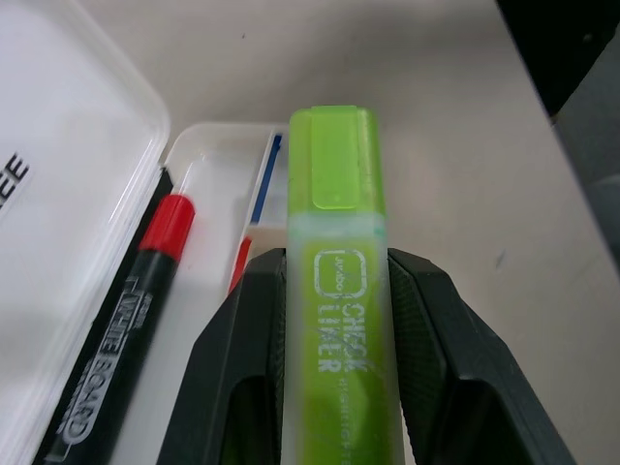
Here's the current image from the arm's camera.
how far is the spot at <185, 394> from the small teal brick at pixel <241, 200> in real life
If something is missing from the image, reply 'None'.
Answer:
None
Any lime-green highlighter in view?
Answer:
yes
